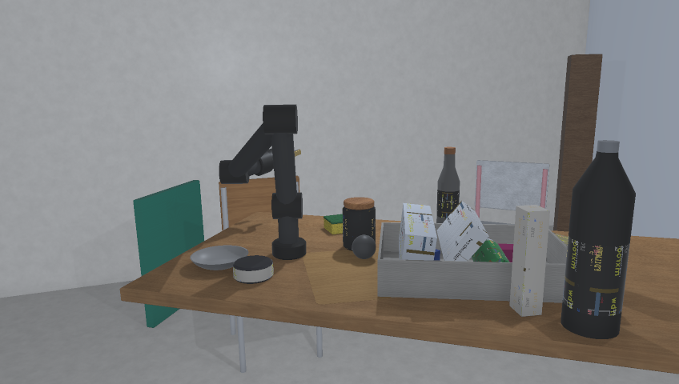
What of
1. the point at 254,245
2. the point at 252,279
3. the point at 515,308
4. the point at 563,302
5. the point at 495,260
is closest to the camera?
the point at 563,302

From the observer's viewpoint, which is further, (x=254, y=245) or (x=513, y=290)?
(x=254, y=245)

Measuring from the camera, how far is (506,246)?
1086 mm

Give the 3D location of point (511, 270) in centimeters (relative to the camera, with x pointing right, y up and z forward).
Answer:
(31.8, -14.5, 90.2)

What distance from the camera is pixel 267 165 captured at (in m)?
1.329

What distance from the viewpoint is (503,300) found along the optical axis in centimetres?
91.6

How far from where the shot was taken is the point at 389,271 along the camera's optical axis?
3.050 ft

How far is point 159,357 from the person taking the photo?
8.031 ft

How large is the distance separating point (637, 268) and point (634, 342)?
14.17 inches

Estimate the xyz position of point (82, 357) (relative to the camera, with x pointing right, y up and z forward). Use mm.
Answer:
(-1300, -835, 2459)

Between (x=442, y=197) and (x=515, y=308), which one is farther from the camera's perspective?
(x=442, y=197)

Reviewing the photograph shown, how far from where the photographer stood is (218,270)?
3.542 feet

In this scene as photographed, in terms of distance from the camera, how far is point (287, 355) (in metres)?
2.444

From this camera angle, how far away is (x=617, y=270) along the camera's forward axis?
75.1cm

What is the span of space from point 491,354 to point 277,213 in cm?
175.4

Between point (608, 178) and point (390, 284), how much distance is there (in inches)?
16.47

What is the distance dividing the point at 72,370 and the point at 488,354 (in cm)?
203.2

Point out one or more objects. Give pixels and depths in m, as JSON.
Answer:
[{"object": "bottle", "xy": [598, 246], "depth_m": 0.747}, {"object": "box", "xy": [529, 259], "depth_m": 0.832}]
